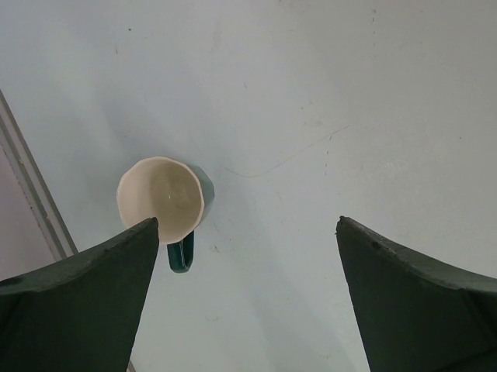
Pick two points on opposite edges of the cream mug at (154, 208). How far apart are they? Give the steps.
Physical span ≈ 8.2 cm
Edges: (116, 195), (198, 223)
Span in the image = sqrt((198 - 116)^2 + (223 - 195)^2) = 87 px
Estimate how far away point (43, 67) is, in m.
0.392
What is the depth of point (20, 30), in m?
0.391
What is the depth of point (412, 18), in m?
0.373
